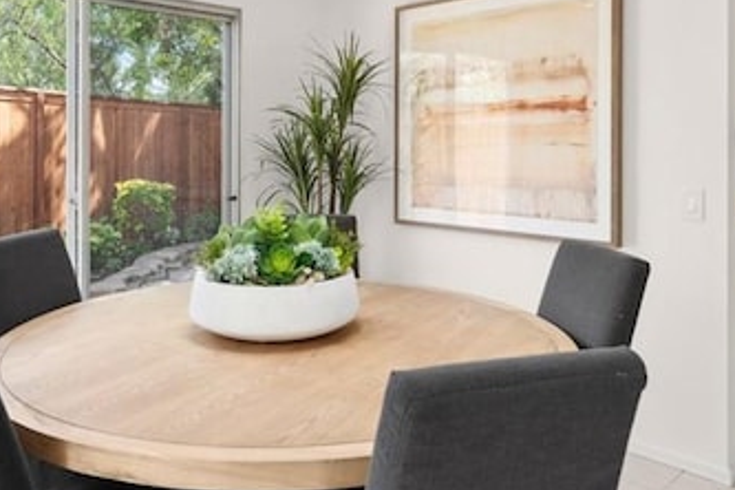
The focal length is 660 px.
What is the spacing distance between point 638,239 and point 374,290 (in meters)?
1.29

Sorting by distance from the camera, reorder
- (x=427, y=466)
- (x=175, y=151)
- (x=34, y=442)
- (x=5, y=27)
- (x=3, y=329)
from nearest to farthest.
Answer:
(x=427, y=466)
(x=34, y=442)
(x=3, y=329)
(x=5, y=27)
(x=175, y=151)

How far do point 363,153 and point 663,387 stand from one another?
6.30 ft

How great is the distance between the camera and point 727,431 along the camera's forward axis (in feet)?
9.30

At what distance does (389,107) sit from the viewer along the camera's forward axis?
378 cm

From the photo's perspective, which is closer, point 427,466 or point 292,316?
point 427,466

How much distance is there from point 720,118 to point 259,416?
2.26 m

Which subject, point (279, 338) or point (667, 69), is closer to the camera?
point (279, 338)

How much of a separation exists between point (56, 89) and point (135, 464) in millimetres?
2387

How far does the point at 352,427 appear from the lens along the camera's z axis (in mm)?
1233

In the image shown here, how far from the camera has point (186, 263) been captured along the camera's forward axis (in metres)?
3.60

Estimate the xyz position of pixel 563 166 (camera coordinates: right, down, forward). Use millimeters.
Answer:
(890, -374, 3103)

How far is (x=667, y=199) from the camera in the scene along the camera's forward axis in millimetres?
2861

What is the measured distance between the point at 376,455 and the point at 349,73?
2899 mm

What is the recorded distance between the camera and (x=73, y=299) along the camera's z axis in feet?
7.28

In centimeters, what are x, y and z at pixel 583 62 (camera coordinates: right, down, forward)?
(96, -83, 299)

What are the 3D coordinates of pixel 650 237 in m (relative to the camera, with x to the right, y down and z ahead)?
(1.18, -0.05, 2.93)

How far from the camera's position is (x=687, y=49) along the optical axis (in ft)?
8.91

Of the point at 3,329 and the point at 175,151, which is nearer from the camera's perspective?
the point at 3,329

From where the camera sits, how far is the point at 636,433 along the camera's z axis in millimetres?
3126

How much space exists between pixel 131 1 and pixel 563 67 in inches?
83.9

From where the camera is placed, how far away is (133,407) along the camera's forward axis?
1281mm

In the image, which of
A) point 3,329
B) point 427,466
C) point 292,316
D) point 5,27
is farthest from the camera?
point 5,27
